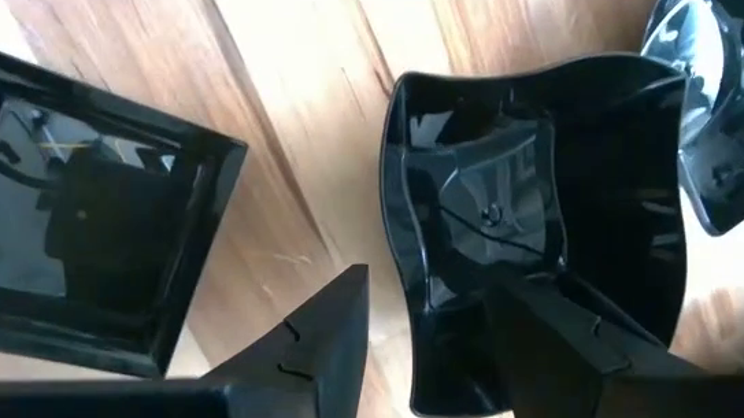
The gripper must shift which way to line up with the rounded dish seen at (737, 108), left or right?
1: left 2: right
2
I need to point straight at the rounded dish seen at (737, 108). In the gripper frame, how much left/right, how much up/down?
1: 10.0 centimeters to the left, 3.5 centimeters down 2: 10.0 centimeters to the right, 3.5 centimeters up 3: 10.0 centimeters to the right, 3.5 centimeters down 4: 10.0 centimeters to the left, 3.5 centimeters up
2
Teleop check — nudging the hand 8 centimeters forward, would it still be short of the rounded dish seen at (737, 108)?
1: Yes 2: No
2
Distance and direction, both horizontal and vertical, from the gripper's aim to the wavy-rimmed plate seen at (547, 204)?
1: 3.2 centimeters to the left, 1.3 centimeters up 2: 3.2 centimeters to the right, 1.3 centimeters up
2
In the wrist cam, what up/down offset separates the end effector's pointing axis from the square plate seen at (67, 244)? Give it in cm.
1.0 centimeters up
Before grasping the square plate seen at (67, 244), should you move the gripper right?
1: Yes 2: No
2
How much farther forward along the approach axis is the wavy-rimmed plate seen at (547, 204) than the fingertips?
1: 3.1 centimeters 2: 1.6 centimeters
2
